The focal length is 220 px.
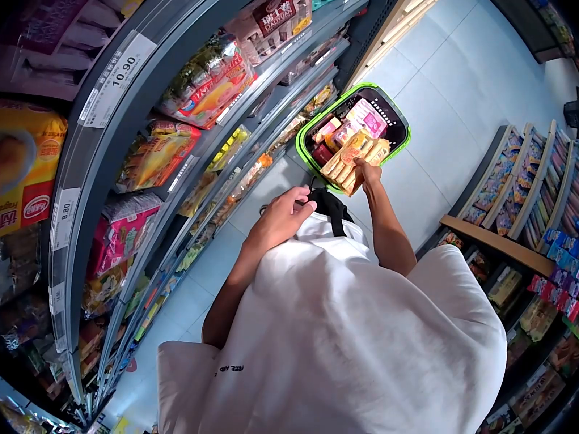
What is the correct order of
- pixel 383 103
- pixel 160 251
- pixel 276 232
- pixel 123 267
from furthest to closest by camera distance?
1. pixel 383 103
2. pixel 160 251
3. pixel 123 267
4. pixel 276 232

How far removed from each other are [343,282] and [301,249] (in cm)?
8.7

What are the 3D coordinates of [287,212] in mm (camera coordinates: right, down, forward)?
(-3, -7, 363)

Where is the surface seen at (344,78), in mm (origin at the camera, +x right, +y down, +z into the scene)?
(295, -740, 996)

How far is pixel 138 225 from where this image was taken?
379 millimetres

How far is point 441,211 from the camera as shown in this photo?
1.445 metres

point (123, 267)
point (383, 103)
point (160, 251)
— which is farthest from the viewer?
point (383, 103)

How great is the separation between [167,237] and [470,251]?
1.607 metres

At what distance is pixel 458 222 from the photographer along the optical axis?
4.200ft

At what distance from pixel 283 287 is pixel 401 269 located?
0.241 m

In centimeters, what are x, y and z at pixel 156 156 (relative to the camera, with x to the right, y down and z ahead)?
(-24.3, -11.3, 34.7)

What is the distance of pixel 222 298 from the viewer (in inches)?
14.20

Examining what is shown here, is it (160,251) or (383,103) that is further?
(383,103)

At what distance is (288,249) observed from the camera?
0.344 meters

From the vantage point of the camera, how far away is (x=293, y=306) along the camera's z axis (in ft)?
0.913

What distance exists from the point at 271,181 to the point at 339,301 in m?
1.266

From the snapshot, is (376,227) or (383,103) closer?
(376,227)

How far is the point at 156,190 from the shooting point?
0.465 meters

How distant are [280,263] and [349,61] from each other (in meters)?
0.952

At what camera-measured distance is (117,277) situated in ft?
1.456

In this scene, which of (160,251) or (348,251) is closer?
(348,251)

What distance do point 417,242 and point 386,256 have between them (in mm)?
1420

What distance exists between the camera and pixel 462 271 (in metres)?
0.221
